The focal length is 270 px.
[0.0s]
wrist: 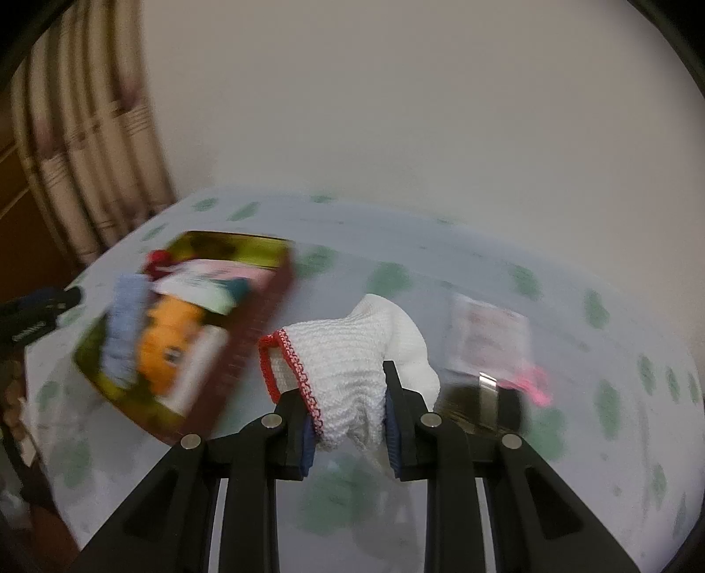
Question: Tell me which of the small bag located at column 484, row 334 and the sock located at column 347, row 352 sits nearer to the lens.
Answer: the sock

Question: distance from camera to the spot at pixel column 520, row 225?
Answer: 0.330m.

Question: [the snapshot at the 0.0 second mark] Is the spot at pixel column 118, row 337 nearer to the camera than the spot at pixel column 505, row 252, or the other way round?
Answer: The spot at pixel column 118, row 337 is closest.

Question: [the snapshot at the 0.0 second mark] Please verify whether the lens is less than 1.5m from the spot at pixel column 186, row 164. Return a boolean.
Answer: true

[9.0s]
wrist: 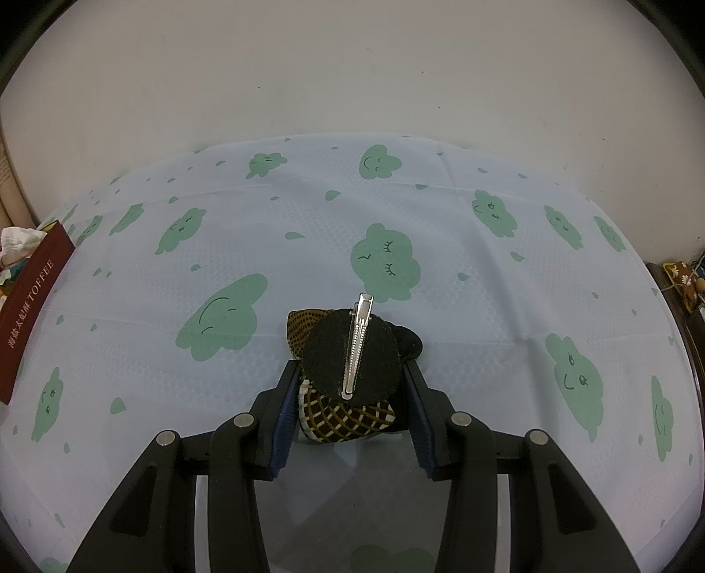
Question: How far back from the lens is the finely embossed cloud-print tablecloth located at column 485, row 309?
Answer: About 0.143m from the camera.

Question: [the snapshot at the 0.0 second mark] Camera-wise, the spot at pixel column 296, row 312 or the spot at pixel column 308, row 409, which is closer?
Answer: I'd say the spot at pixel column 308, row 409.

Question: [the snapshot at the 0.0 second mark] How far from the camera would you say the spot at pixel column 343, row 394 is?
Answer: About 0.092m from the camera.

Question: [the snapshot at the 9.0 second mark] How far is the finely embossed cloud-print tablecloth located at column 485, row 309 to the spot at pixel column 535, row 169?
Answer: Around 0.290m, point to point.

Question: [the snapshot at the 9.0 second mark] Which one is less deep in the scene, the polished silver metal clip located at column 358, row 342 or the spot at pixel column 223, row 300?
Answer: The polished silver metal clip located at column 358, row 342 is nearer the lens.

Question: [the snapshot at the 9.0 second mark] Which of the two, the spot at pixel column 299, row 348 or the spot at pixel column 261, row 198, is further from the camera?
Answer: The spot at pixel column 261, row 198, it's more distant.

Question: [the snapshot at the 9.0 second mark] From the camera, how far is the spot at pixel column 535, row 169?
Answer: Its depth is about 0.279m.

